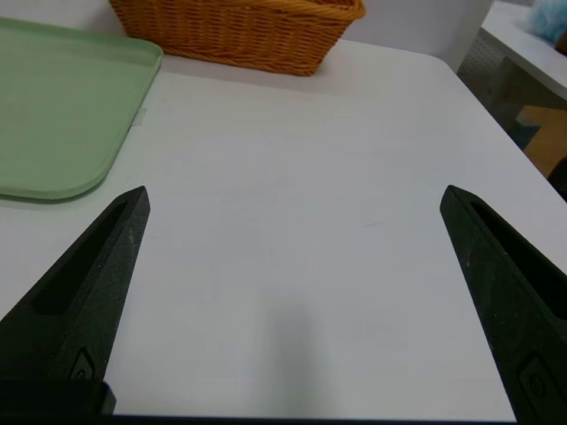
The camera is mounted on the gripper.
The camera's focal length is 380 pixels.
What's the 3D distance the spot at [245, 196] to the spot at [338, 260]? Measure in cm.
8.2 centimetres
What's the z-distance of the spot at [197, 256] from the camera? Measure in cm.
23.5 centimetres
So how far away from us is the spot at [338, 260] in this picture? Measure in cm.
25.7 centimetres
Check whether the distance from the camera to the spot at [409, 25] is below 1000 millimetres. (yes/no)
yes
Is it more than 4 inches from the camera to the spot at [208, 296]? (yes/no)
yes
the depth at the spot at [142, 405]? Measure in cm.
16.8 centimetres
